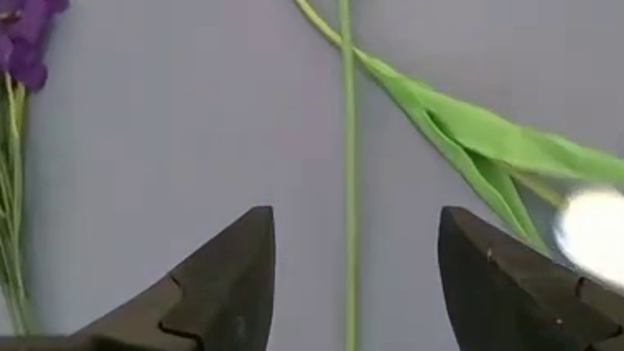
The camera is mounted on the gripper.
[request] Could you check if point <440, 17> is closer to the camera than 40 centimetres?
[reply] yes
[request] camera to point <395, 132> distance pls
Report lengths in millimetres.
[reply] Around 241 millimetres.
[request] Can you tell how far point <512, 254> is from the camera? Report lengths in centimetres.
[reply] Depth: 8.3 centimetres.
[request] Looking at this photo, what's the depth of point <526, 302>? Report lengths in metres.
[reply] 0.072 metres, roughly.
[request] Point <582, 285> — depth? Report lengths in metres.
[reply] It's about 0.073 metres away.
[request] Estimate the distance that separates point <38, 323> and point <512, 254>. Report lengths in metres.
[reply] Looks like 0.250 metres.
